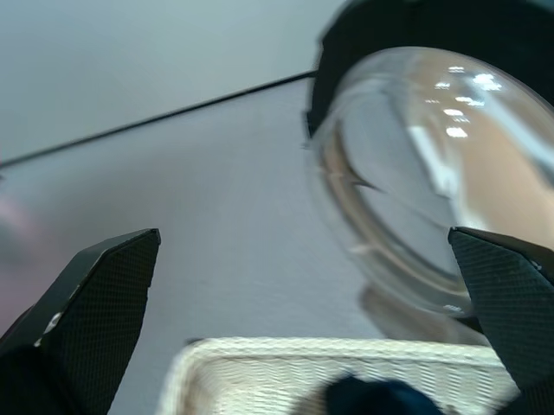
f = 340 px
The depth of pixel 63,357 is 2 in.
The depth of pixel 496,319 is 3 in.
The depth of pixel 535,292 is 3 in.
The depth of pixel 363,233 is 15 in.
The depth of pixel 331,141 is 15 in.
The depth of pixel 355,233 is 16 in.
